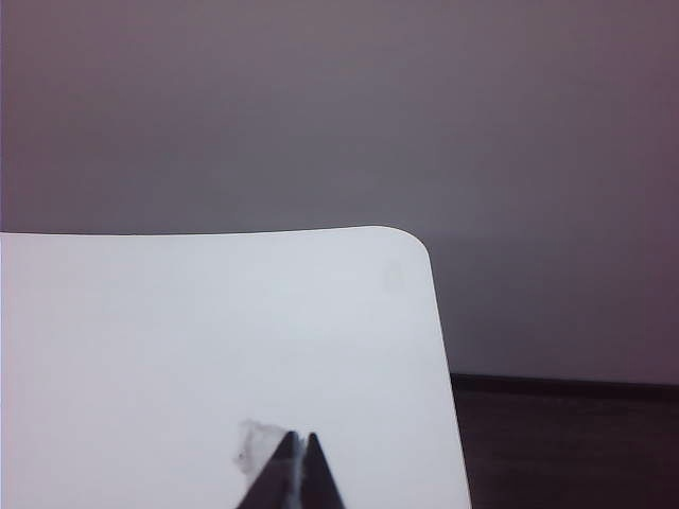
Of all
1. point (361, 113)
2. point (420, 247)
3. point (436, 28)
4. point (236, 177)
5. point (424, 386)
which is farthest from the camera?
point (236, 177)

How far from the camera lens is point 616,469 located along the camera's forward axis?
97.9 centimetres

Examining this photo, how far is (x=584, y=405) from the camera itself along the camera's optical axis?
109.5cm

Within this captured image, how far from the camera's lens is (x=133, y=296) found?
40.9cm

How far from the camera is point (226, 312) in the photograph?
395 mm

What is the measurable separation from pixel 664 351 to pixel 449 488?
957 millimetres

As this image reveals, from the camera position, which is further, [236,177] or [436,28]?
[236,177]

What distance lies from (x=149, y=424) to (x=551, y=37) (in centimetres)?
65.0

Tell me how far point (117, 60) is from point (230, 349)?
0.53m

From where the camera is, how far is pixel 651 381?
108.4cm

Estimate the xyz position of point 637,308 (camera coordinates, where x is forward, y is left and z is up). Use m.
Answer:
(0.939, -0.564, -0.107)

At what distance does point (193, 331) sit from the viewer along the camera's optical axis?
1.243ft

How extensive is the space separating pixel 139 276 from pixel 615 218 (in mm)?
745

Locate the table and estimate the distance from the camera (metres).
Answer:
(159, 340), 0.371 metres

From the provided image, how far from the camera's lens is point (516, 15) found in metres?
0.63

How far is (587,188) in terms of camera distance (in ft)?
2.55

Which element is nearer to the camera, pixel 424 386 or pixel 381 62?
pixel 424 386

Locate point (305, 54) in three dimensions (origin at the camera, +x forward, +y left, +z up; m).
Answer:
(0.668, 0.056, 0.274)
